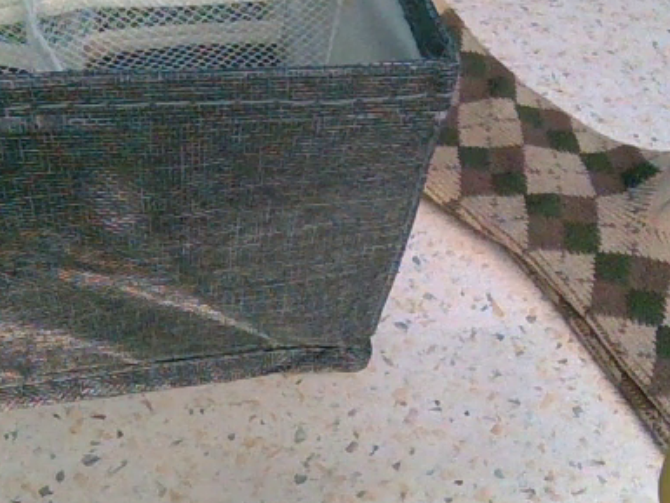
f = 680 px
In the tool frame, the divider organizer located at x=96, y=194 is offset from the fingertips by 42 millimetres to the left, 20 millimetres up and 44 millimetres forward.
